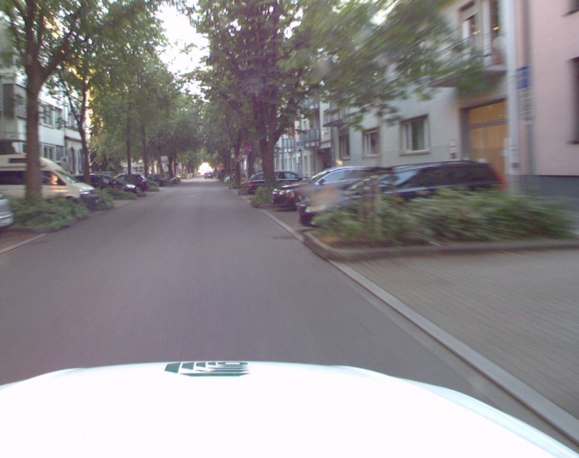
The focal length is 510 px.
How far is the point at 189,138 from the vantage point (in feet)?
226

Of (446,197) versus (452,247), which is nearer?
(452,247)

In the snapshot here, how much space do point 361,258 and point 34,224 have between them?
9690mm

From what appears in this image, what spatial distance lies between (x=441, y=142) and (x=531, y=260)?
12.4 m

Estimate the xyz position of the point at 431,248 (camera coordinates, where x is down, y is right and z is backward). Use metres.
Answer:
(0.26, 2.18, -8.82)

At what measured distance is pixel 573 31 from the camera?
12717mm

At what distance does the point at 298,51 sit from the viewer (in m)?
9.76

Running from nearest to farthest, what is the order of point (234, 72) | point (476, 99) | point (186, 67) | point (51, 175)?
point (476, 99)
point (51, 175)
point (234, 72)
point (186, 67)

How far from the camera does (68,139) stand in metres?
37.6

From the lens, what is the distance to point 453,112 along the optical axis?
61.8 ft

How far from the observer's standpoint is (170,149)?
2824 inches

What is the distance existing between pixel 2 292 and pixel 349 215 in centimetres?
710

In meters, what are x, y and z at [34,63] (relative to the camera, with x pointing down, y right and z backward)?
(-5.05, -7.95, -14.18)

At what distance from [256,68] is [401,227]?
475 inches

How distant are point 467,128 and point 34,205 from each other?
14.7 m

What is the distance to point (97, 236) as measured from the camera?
494 inches

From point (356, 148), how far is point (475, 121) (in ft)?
39.9

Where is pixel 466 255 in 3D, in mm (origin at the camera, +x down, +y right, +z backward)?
(355, 2670, -8726)

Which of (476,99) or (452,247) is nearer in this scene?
(452,247)

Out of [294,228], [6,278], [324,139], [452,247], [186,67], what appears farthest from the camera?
[324,139]

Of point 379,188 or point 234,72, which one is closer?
point 379,188

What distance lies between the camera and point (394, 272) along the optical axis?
780 cm

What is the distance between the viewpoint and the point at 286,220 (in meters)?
15.4
